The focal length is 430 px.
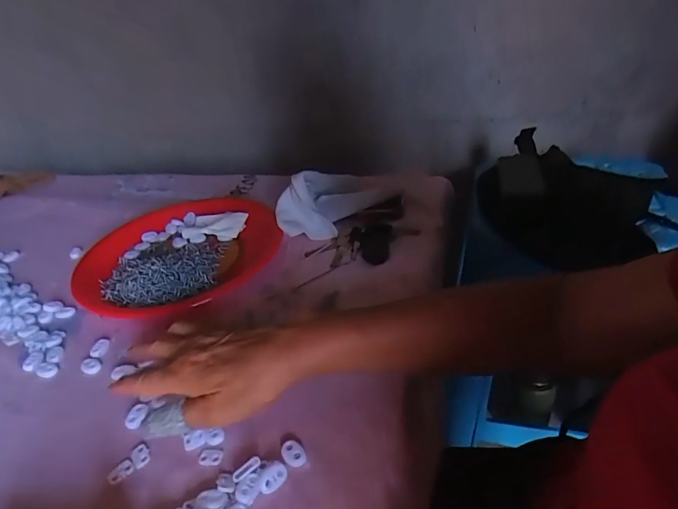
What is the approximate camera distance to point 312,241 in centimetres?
56.5

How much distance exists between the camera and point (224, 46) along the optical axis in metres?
0.763

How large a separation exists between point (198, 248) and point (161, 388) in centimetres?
26.8

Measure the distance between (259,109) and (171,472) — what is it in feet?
3.126

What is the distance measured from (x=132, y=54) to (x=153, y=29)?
0.461 ft

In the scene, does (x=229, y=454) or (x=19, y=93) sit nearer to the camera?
(x=229, y=454)

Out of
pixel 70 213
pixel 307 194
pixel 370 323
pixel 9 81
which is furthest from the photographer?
pixel 9 81

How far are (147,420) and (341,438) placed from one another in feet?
0.488

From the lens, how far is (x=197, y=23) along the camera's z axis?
0.667 m

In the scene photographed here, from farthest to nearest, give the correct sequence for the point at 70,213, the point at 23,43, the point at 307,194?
the point at 23,43
the point at 70,213
the point at 307,194

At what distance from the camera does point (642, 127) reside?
2.509 feet

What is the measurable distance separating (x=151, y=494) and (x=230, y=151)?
1.167 meters

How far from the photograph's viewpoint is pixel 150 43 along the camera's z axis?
82.0cm

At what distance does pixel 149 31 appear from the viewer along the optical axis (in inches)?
30.37

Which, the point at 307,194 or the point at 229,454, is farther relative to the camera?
the point at 307,194

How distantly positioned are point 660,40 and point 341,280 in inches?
27.18

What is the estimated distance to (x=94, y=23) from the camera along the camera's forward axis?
31.97 inches

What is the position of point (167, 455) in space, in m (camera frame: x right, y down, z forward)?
(-0.136, 0.159, 0.338)

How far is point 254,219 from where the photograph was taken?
0.616 metres

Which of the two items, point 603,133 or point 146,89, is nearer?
point 603,133

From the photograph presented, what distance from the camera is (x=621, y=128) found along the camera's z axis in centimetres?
77.9

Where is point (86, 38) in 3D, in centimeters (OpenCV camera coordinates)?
(-51.8, -44.2, 87.6)

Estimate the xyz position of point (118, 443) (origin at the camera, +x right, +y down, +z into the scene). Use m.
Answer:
(-0.181, 0.155, 0.350)
